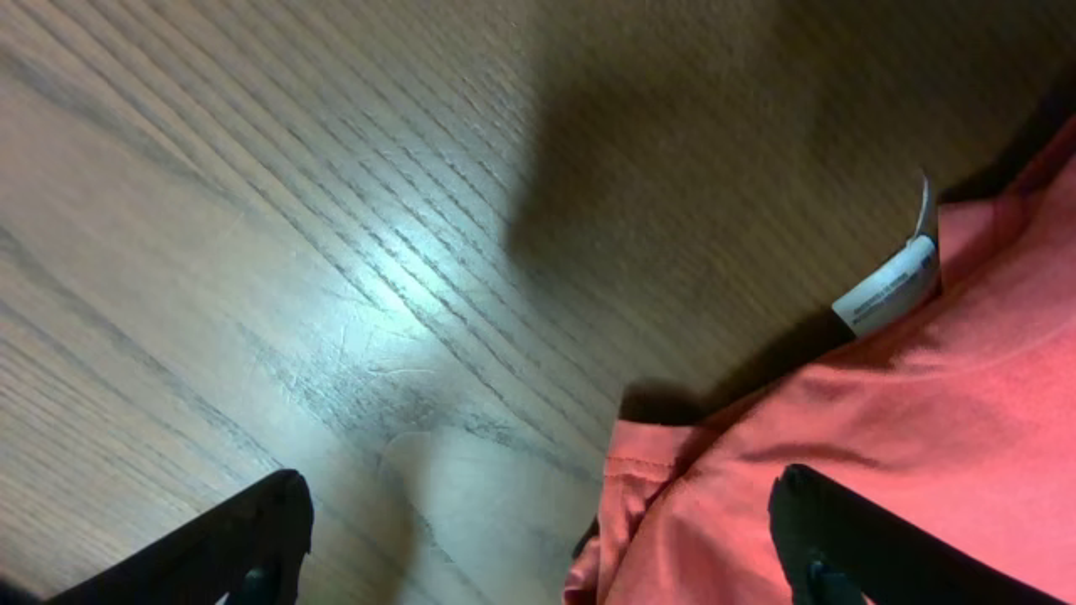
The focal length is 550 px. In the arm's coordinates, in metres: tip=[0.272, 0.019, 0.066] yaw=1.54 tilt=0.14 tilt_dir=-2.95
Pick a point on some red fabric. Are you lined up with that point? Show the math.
Red fabric: pixel (928, 414)
Spot straight below the gripper: (547, 334)
Gap right in the picture ≈ 0.113 m
Gap up in the picture ≈ -0.018 m
Picture right, in the arm's axes = (cos(yaw), sin(yaw)) = (cos(1.54), sin(1.54)) = (0.031, 1.000)
Picture up, in the arm's axes = (-sin(yaw), cos(yaw)) = (-1.000, 0.031)
Move = gap right × picture right + gap up × picture up = 0.113 × (0.031, 1.000) + (-0.018) × (-1.000, 0.031) = (0.022, 0.112) m
Goal = tip + move = (0.272, 0.019) + (0.022, 0.112) = (0.294, 0.131) m
Distance to move = √(0.022² + 0.112²) = 0.114 m
Lined up (within 0.02 m)? 0.114 ≥ 0.02, so no
